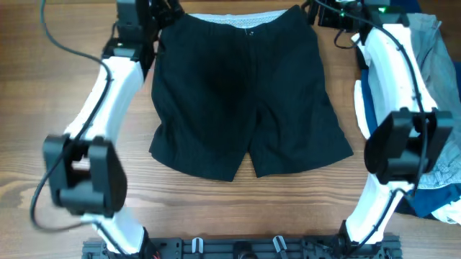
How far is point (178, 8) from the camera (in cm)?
73.1
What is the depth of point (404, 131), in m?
0.477
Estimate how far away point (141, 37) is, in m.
0.623
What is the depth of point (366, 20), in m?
0.596
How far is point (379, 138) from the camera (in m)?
0.515
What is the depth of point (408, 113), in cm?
47.8
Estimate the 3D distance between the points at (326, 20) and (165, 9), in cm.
36.0
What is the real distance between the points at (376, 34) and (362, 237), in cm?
39.2
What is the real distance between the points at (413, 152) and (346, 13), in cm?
33.5
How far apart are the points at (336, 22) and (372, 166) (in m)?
0.355
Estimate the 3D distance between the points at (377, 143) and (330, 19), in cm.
35.2
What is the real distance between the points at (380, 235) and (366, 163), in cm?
19.0
